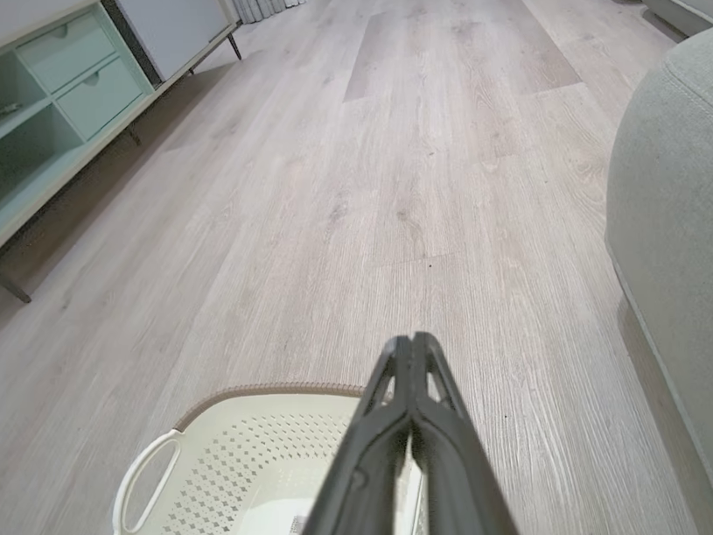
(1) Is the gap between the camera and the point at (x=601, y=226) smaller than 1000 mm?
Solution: yes
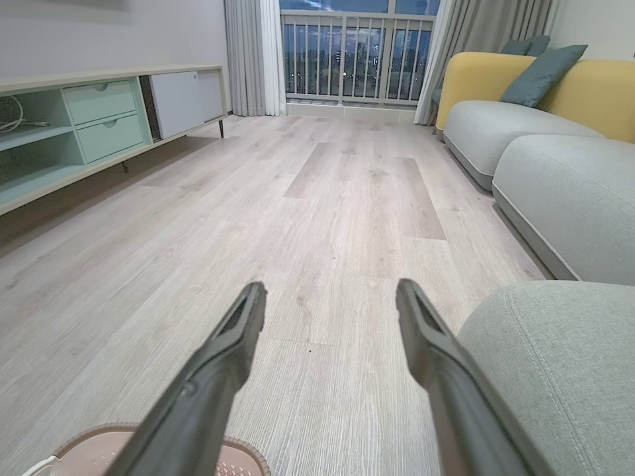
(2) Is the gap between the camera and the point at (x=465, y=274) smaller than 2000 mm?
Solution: yes
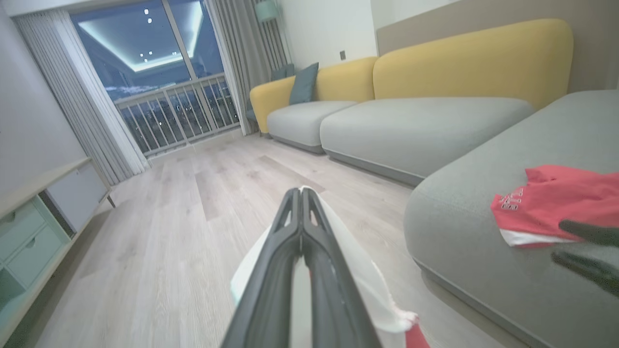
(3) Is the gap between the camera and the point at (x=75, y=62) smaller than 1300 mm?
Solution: no
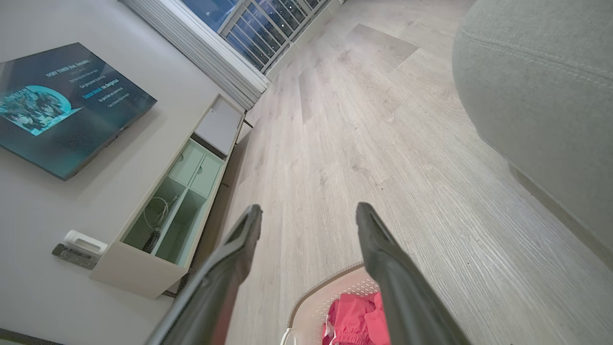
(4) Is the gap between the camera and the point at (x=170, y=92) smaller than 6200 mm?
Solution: yes
